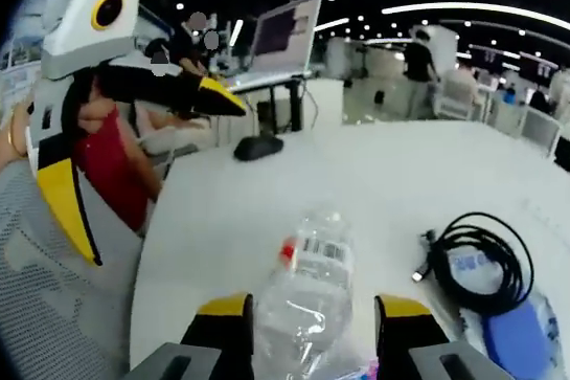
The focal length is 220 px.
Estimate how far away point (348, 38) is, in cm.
403.5
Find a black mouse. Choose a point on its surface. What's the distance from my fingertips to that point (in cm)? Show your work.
Where the fingertips would meet: at (331, 290), depth ≈ 12.8 cm
Black mouse: at (253, 147), depth ≈ 39.0 cm
Ahead = object depth − fingertip depth = 39.0 − 12.8 = 26.2 cm
Right of the fingertips ≈ -12.1 cm
Down from the fingertips ≈ -15.3 cm
Total distance = √(ahead² + right² + down²) = √(26.2² + (-12.1)² + (-15.3)²) = 32.7 cm
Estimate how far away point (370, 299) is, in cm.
16.8
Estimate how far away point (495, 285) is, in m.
0.148
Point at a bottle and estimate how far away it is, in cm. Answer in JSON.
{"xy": [304, 306], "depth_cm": 10.1}
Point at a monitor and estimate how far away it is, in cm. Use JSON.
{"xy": [283, 31], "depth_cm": 52.4}
